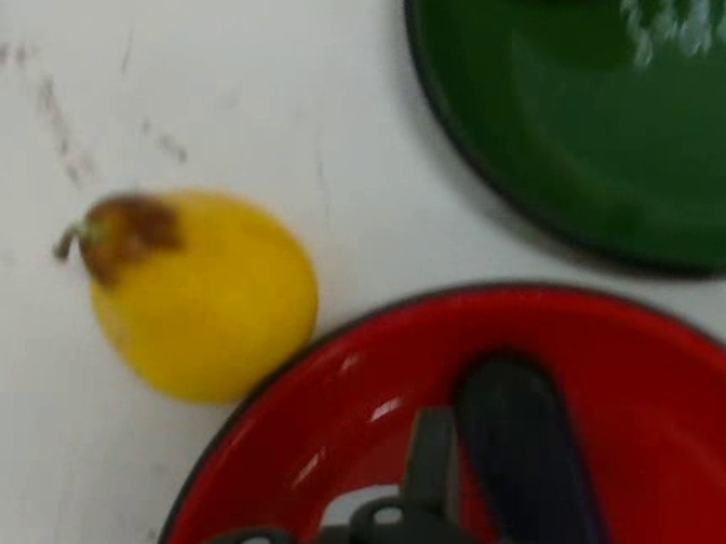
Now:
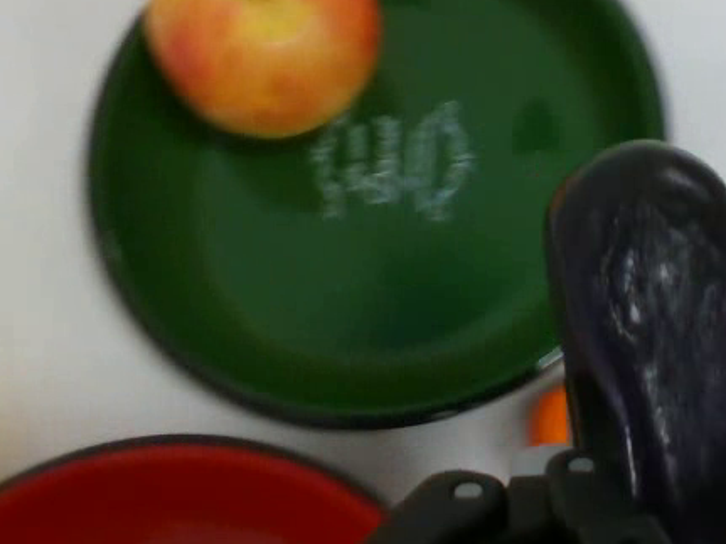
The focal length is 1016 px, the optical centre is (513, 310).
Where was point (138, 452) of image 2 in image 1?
[487, 294]
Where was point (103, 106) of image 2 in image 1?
out of view
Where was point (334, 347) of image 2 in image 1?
[654, 199]
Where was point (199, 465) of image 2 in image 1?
[546, 309]
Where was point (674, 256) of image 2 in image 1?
out of view
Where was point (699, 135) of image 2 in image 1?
out of view
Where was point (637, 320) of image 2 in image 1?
out of view
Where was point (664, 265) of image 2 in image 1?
out of view
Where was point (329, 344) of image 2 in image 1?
[648, 195]
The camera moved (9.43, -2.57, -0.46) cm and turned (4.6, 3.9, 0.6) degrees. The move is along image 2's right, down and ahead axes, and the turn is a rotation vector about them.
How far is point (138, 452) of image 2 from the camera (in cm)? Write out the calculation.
In image 1: (487, 294)
Lens distortion: small
With the camera's turn undone = (487, 294) rotated by (-4.6, -3.9, -0.6) degrees = (418, 376)
Shift in x = 418 − 138 = 280 px
Pixels from centre = 418 − 513 = -95 px
Depth = (focal length × move right − pixels from centre × move ahead) ÷ shift = (1016 × 9.43 − (-95) × (-0.46)) ÷ 280 = (9580.88 − 43.7) ÷ 280 = 9537.18 ÷ 280 = 34.1 cm
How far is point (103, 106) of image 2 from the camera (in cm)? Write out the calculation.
In image 1: out of view, so can't triangulate
Depth ≈ 38.9 cm
